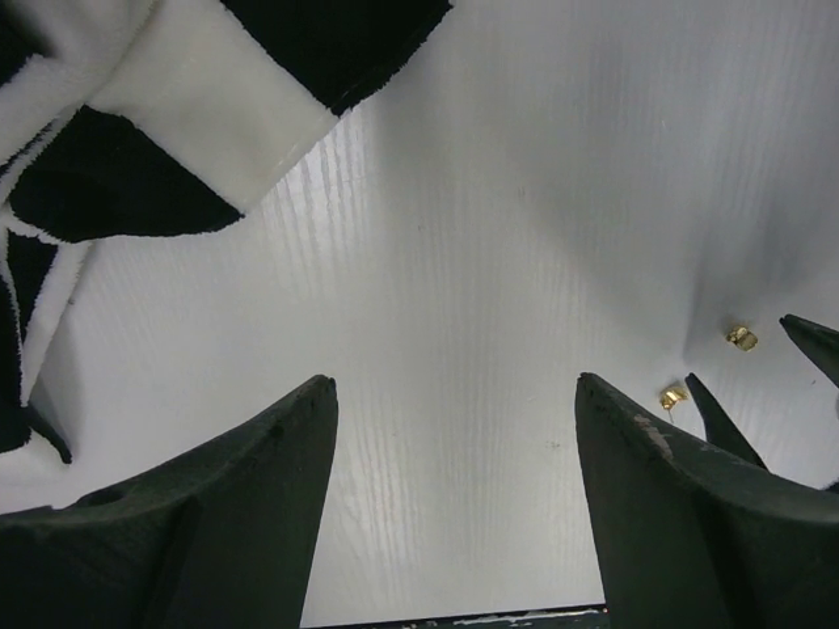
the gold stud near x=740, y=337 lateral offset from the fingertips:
Right: 13.4 centimeters.
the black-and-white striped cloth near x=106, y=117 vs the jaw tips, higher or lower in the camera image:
Higher.
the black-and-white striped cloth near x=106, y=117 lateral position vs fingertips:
Left: 11.5 centimeters.
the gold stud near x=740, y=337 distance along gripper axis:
8.1 centimeters.
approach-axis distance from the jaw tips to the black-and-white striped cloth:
8.9 centimeters.
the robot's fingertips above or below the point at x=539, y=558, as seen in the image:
Above.
